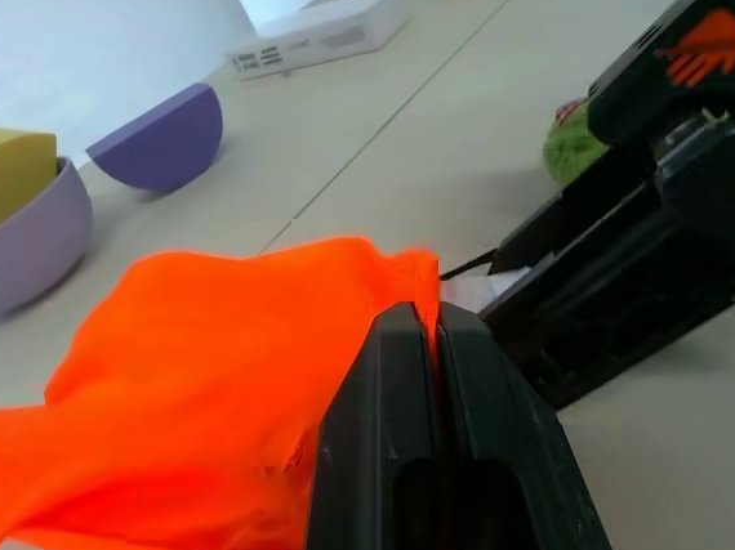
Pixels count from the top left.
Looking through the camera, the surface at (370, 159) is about 30.2 centimeters away.
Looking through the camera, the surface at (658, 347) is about 10.6 centimeters away.
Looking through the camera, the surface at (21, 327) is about 32.7 centimeters away.
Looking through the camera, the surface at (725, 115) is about 8.8 centimeters away.
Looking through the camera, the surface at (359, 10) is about 45.1 centimeters away.
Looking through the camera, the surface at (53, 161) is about 37.5 centimeters away.
